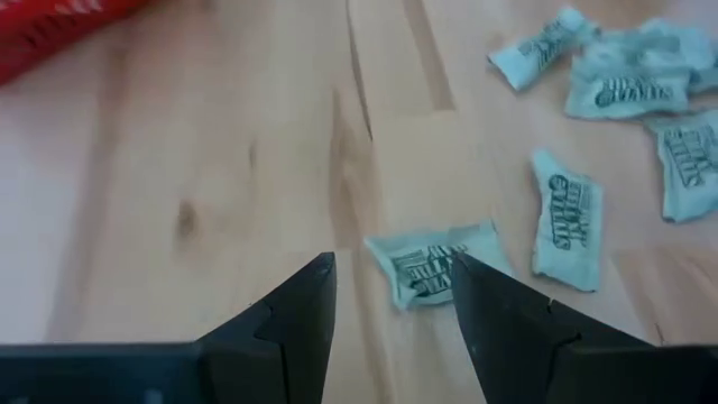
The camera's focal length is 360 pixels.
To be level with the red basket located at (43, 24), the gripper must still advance 0.101 metres.
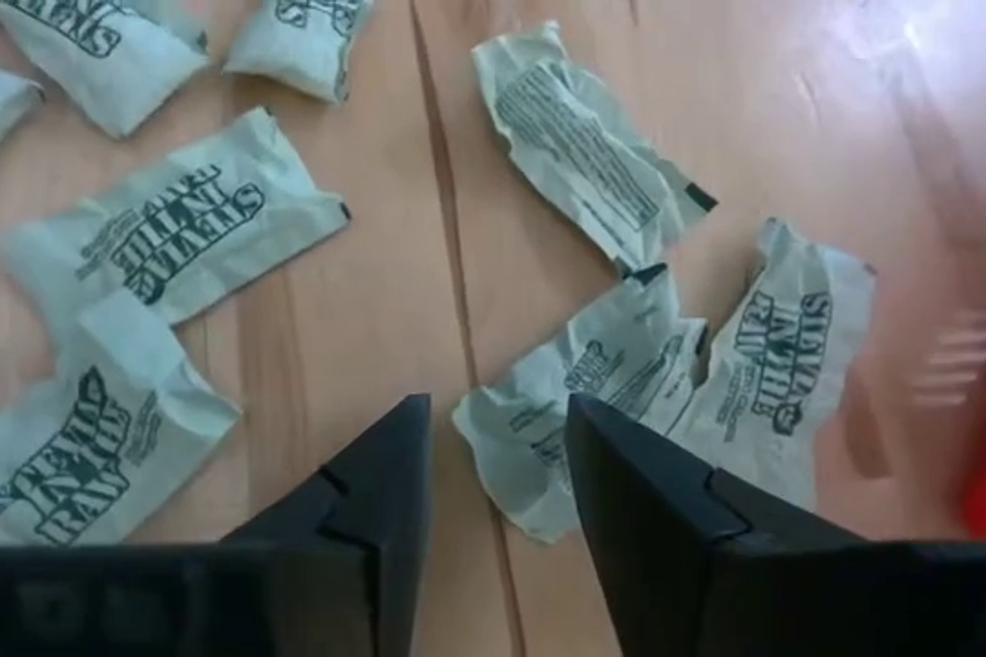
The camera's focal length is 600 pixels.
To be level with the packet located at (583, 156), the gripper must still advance 0.034 metres.
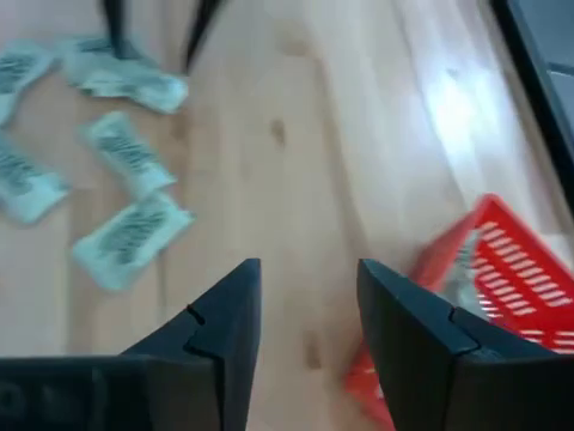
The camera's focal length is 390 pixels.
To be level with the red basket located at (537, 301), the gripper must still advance 0.129 metres.
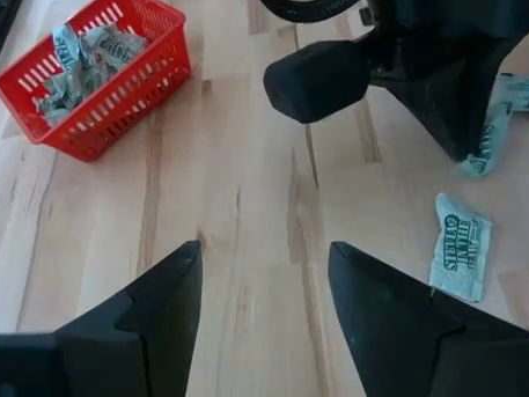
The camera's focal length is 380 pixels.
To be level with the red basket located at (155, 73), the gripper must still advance 0.223 metres.
